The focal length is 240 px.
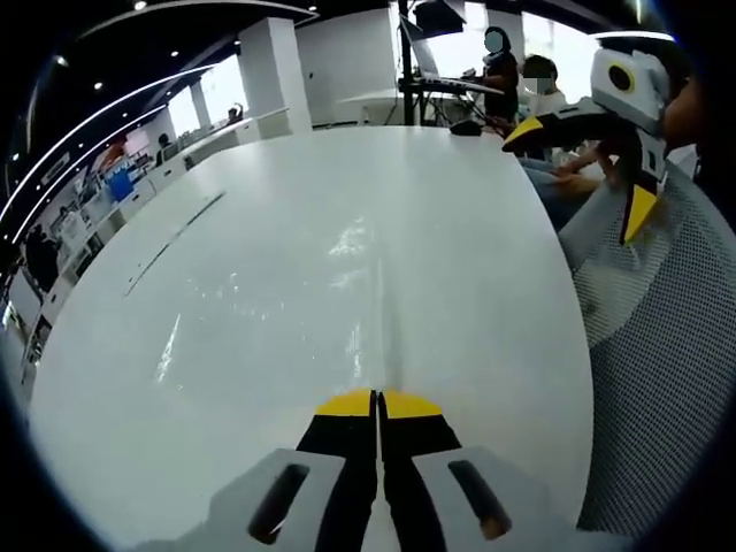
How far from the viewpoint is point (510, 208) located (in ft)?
0.892

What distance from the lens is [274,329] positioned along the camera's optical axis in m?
0.184

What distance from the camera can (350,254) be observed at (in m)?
0.237

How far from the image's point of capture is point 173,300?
0.723ft

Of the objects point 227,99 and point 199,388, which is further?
point 227,99

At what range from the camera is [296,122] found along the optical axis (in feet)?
11.060

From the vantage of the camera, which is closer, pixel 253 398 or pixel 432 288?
pixel 253 398

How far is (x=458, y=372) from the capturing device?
145mm

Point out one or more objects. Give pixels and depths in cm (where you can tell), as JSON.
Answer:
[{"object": "white tabletop", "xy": [459, 230], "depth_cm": 24.8}, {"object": "clear plastic zip bag", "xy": [335, 301]}, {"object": "grey mesh chair", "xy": [666, 345]}]

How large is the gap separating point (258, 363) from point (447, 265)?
0.181m

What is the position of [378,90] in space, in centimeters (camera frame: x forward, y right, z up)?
(351.4, 10.1, 340.3)

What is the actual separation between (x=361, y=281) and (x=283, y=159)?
47.6 centimetres

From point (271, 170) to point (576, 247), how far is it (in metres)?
0.564

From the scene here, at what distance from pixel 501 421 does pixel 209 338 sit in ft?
0.792

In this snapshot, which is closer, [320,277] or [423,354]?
[423,354]

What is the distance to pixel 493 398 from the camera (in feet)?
0.419

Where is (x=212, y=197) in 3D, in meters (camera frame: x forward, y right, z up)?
(0.431, -0.357, 0.173)

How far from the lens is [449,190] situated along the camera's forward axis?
0.313 meters
